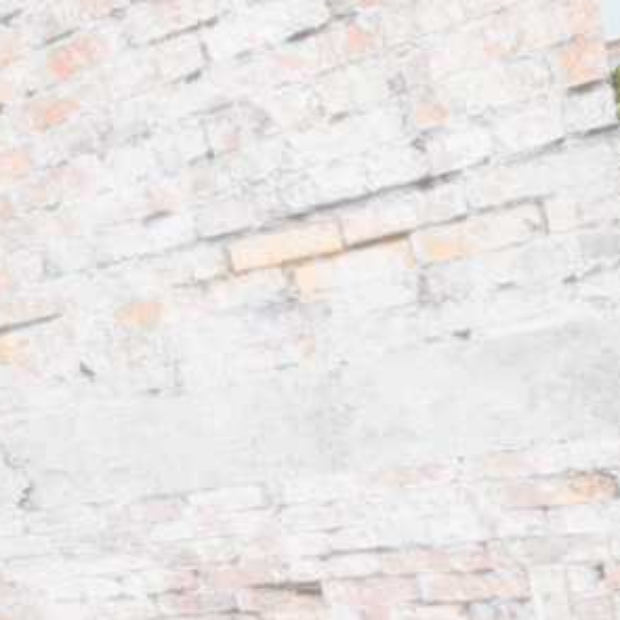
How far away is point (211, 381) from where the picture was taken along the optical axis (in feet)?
6.29

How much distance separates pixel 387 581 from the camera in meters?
1.89

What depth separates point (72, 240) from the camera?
1.95m

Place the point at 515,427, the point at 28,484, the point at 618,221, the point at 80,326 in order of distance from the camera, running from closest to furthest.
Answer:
1. the point at 618,221
2. the point at 515,427
3. the point at 80,326
4. the point at 28,484

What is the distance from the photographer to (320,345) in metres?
1.78

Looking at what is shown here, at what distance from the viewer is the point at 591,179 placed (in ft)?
4.79

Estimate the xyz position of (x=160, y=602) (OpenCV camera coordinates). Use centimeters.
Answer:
(-50, 99, 221)

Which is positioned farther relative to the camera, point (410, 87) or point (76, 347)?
point (76, 347)

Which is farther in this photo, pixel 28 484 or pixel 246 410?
pixel 28 484

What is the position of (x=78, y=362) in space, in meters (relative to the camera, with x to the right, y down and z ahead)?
(-0.69, 0.17, 2.06)

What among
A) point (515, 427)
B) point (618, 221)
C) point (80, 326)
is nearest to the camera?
point (618, 221)

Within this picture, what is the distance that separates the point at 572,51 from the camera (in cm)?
142

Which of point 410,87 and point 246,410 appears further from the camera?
point 246,410

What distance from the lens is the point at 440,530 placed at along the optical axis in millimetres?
1793

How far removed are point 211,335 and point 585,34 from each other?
115cm

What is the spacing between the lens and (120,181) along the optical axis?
1853mm

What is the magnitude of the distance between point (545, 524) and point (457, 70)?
1135mm

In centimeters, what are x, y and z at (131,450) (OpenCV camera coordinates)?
(-55, 44, 208)

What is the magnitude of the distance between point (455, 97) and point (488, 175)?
184 mm

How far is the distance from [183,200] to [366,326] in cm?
58

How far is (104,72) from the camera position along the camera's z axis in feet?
5.87

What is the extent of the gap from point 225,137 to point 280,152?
5.8 inches

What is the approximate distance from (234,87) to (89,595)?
1.75 metres
